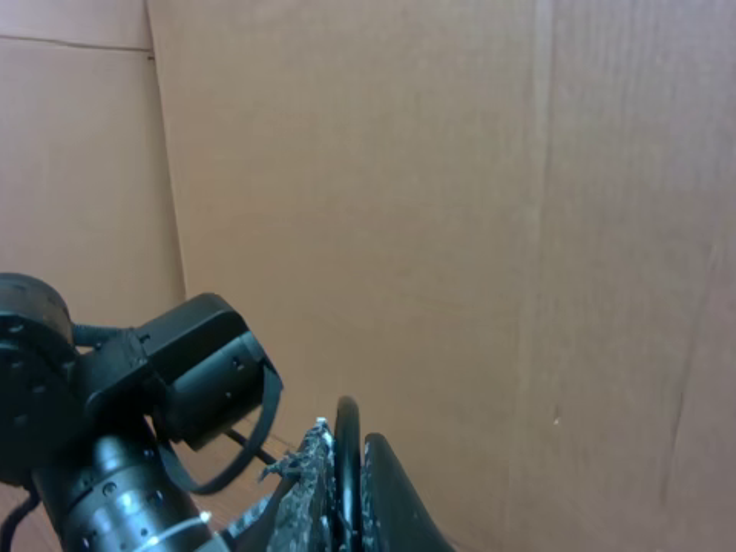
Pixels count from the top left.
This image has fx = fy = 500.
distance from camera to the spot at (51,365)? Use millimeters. 205
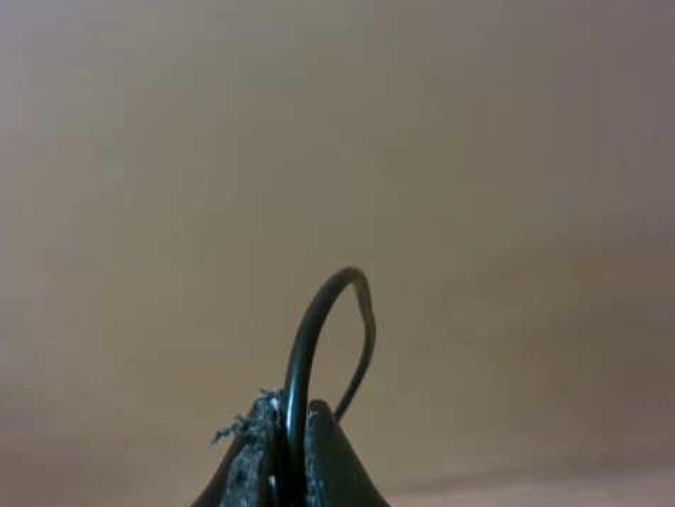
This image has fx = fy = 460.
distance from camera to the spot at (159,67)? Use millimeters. 227
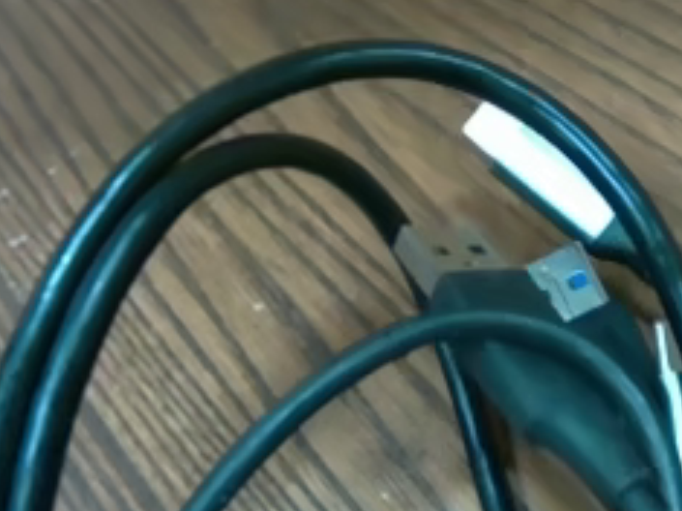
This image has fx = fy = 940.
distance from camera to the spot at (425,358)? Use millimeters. 149
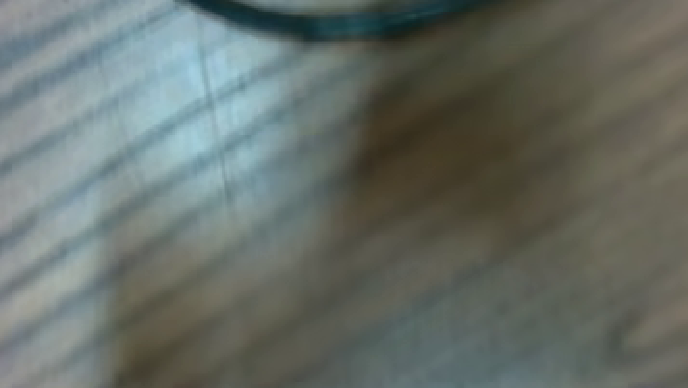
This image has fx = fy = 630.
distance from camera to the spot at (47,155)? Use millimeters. 131
